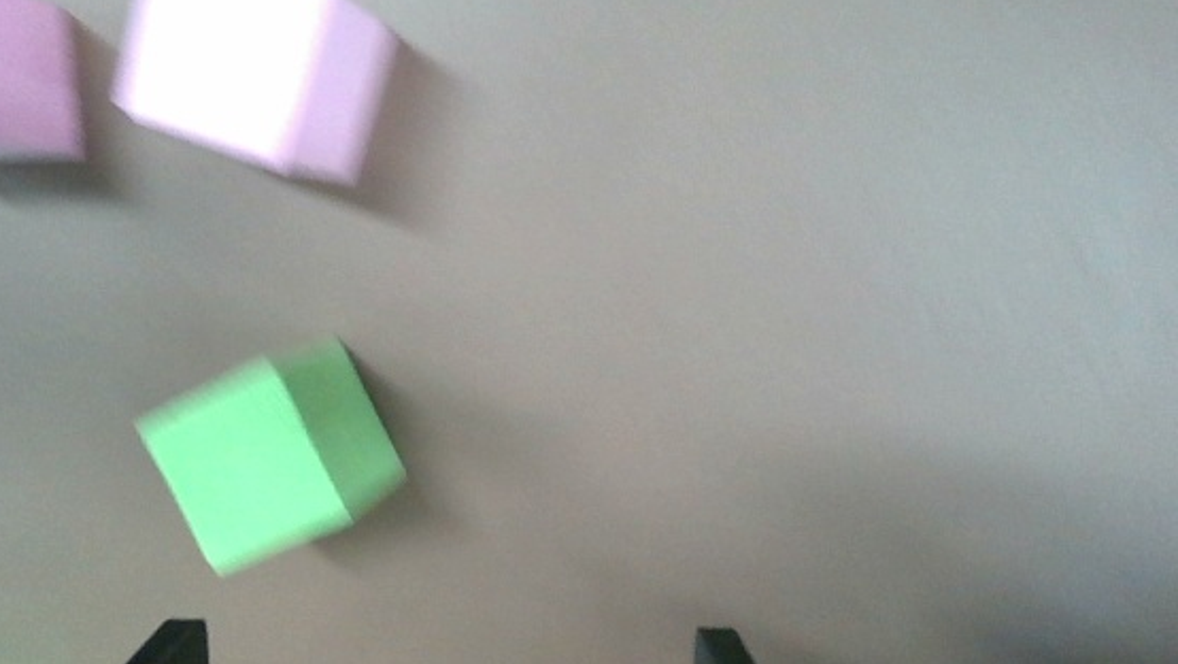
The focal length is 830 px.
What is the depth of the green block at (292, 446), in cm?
30.9
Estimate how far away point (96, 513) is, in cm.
37.6
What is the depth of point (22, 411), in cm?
37.4
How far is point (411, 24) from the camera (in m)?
0.311
